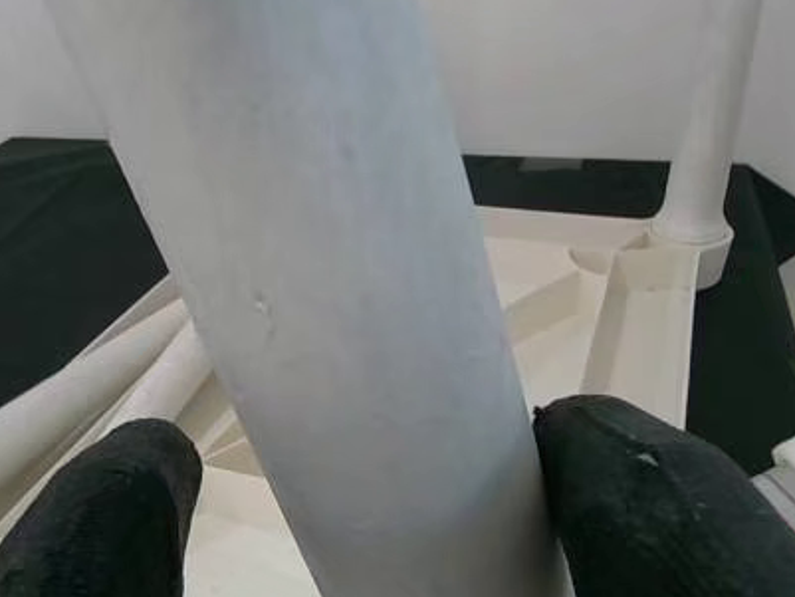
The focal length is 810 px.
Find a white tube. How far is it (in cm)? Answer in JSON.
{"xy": [236, 8], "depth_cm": 6.5}
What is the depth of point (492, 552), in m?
0.087
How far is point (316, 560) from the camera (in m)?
0.093
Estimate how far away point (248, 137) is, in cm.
6.9
